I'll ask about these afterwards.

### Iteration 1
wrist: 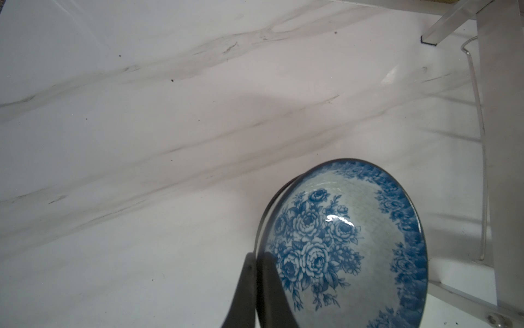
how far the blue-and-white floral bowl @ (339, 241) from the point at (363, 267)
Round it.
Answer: Just about 0.02 m.
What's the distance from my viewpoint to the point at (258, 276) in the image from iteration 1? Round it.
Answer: Depth: 0.08 m.

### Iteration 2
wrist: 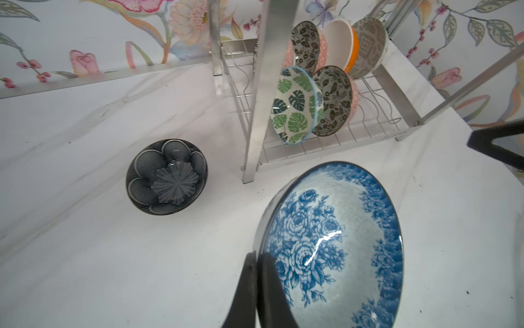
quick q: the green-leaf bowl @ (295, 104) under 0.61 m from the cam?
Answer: Yes
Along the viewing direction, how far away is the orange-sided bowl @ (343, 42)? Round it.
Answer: 0.37 m, roughly.
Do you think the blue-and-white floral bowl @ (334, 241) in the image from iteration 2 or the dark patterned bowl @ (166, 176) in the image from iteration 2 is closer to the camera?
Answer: I'd say the blue-and-white floral bowl.
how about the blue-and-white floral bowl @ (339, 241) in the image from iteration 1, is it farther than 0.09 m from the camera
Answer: Yes
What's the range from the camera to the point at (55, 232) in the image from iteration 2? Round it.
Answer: It's 0.27 m away.
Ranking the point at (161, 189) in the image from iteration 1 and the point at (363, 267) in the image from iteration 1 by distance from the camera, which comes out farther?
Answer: The point at (161, 189) in the image from iteration 1, I'd say.
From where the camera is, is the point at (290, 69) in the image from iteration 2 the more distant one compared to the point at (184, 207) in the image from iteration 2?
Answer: Yes
